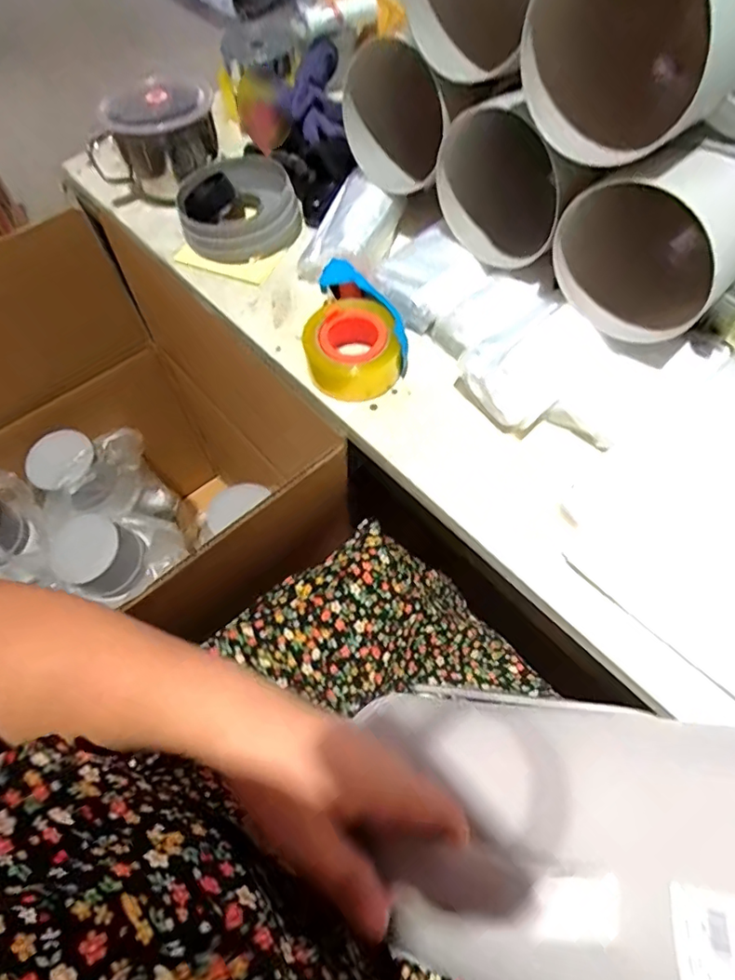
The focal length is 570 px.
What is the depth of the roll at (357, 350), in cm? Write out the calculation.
Endpoints: (351, 298), (351, 402)
Physical size ≈ 11.8 cm
Size in pixels = 402 − 298 = 104 px
Distance from the camera = focal length × physical size ÷ size in pixels = 570 × 11.8 ÷ 104 = 64.7 cm
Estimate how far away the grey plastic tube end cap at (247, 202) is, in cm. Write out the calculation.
Endpoints: (177, 209), (302, 209)
Physical size ≈ 16.6 cm
Size in pixels = 302 − 177 = 125 px
Distance from the camera = focal length × physical size ÷ size in pixels = 570 × 16.6 ÷ 125 = 75.7 cm
